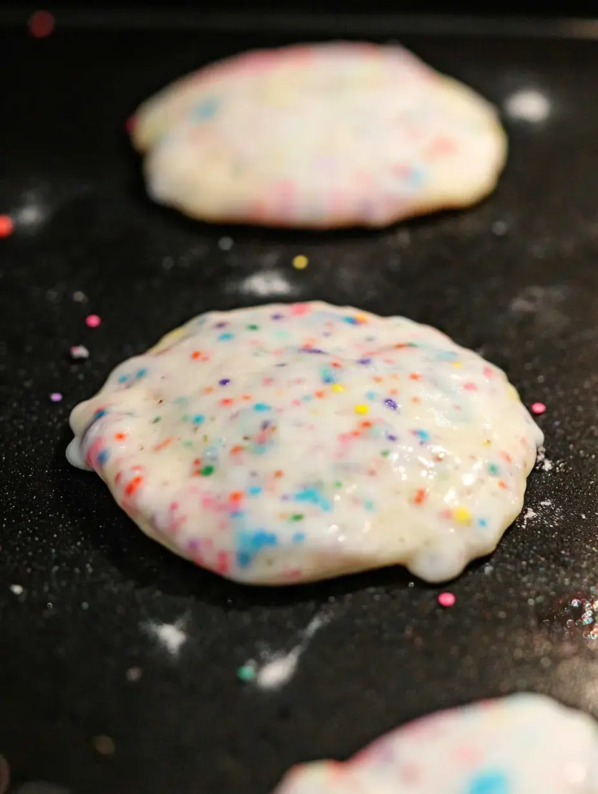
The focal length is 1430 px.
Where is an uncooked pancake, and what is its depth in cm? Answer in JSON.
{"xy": [310, 445], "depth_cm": 29.7}
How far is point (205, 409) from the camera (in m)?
0.308
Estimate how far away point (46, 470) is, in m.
0.314
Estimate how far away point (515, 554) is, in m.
0.298
